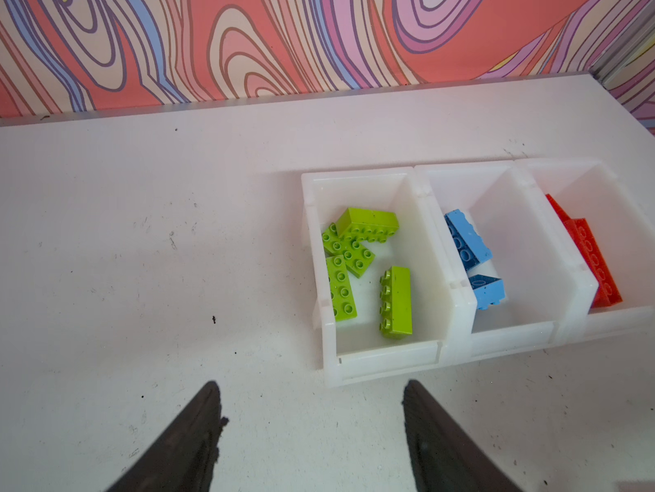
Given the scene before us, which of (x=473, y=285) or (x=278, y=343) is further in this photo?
(x=473, y=285)

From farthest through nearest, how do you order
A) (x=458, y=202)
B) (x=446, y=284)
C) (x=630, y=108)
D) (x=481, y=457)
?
(x=630, y=108) → (x=458, y=202) → (x=446, y=284) → (x=481, y=457)

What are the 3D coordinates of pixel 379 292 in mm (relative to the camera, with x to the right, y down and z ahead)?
(58, 48, 314)

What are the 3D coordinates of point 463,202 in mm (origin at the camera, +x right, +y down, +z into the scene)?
(170, -51, 356)

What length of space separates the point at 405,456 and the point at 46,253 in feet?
1.35

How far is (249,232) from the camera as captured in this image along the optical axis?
32.6cm

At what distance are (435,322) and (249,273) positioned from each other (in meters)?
0.20

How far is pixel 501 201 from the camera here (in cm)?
32.8

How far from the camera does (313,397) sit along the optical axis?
0.856ft

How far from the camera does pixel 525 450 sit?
269mm

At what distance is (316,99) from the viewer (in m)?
0.45

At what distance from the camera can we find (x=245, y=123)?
404mm

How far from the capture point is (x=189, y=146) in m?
0.37

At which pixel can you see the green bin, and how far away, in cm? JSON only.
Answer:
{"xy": [385, 358], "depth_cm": 24.3}

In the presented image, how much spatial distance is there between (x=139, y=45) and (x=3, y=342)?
1.175 ft

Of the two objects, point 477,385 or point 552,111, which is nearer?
point 477,385

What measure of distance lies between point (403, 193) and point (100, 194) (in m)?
0.36

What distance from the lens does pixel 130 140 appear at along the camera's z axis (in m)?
0.36
